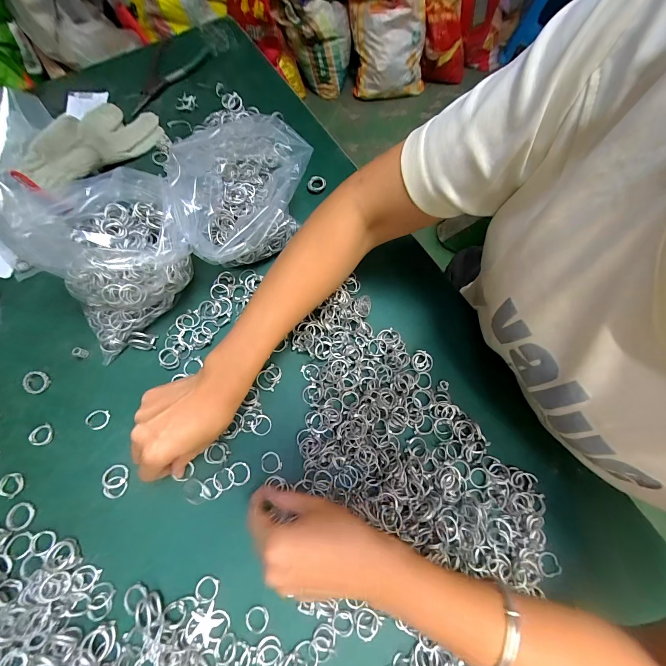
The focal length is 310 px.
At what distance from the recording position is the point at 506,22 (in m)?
1.729

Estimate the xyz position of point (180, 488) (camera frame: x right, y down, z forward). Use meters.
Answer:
(-0.154, 0.157, 0.312)

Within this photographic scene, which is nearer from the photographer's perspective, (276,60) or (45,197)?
(45,197)

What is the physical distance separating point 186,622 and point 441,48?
2166 millimetres

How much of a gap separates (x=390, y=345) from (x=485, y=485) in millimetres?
174

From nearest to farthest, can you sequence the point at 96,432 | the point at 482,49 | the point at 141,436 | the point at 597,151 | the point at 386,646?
the point at 597,151, the point at 141,436, the point at 386,646, the point at 96,432, the point at 482,49

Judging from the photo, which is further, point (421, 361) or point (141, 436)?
point (421, 361)

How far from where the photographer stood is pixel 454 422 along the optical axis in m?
0.338

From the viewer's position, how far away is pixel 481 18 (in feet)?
4.810

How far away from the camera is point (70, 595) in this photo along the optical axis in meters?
0.274

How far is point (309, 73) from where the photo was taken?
4.983ft

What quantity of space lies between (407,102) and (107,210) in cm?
186.1

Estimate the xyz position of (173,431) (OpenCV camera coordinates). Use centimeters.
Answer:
(-13.0, 8.0, 25.1)

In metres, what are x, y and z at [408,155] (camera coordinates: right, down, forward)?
(0.060, -0.142, 0.246)

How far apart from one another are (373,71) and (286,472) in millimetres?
1887

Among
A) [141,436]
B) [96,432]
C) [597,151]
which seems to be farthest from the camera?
[96,432]

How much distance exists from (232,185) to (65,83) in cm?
37.8

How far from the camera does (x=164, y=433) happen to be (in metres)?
0.251

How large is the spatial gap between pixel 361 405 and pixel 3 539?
1.191 feet

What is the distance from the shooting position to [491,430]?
1.182 feet

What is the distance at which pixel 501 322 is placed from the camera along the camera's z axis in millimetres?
257

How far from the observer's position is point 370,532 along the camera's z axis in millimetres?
231

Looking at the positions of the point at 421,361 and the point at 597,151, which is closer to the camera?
the point at 597,151
